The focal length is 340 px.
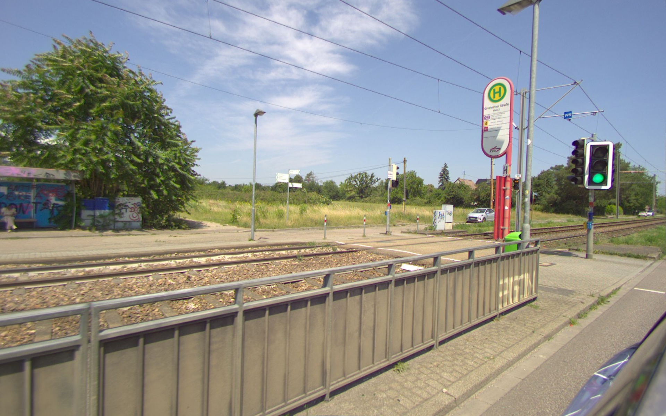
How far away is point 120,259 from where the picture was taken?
337 inches

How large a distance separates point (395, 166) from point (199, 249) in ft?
33.8

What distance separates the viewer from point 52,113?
1549cm

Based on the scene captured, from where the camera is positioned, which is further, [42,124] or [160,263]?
[42,124]

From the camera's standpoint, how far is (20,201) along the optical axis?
14052 mm

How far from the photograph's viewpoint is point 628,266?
9.25 meters

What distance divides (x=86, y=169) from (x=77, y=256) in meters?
7.66

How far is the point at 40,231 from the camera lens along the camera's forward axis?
552 inches

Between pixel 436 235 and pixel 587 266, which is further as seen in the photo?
pixel 436 235

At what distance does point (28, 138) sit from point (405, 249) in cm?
1580

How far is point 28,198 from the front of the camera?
46.5ft

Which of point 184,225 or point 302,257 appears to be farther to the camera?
point 184,225

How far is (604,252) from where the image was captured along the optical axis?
11846mm

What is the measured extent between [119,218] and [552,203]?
7920 centimetres

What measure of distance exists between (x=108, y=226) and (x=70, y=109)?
505cm

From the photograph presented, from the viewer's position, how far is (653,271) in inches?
343

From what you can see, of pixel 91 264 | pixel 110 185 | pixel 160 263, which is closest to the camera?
pixel 91 264

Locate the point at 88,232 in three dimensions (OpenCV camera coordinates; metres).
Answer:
(-10.21, 1.16, 14.63)

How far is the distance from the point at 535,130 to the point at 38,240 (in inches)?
609

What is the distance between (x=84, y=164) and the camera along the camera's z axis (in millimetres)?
13833

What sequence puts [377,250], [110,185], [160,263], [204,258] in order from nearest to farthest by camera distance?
1. [160,263]
2. [204,258]
3. [377,250]
4. [110,185]

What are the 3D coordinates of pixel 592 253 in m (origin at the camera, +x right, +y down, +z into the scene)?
(8.05, 1.45, 10.50)

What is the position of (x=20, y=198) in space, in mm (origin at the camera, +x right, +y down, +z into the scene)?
(-12547, -226, 14054)
